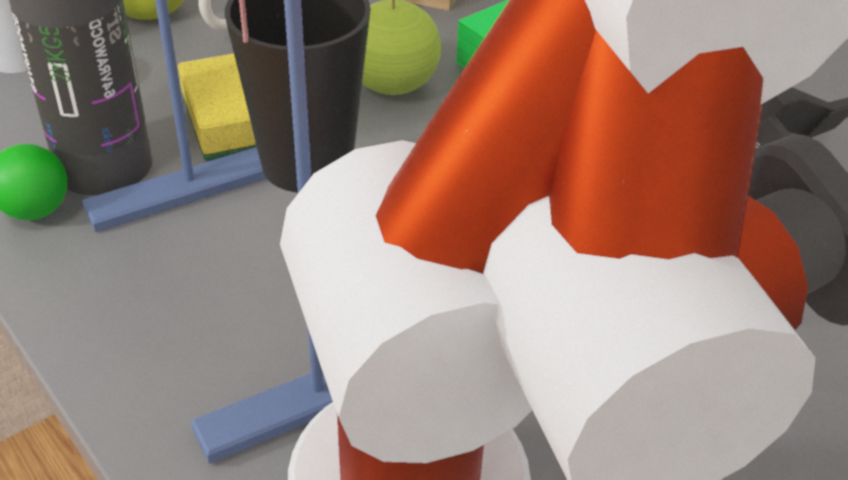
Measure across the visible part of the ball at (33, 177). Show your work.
Real span ~ 5.5 cm
Edge pixels: (33, 144), (33, 219)
Apparent span = 219 - 144 = 75 px
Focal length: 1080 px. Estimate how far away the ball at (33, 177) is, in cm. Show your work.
Depth = focal length * real span / apparent span = 1080 * 5.5 / 75 = 79.2 cm
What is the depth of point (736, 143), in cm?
41.2
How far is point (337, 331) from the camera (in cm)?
47.3
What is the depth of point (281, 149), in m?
0.638
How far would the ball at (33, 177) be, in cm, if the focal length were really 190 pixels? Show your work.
Depth = focal length * real span / apparent span = 190 * 5.5 / 75 = 13.9 cm
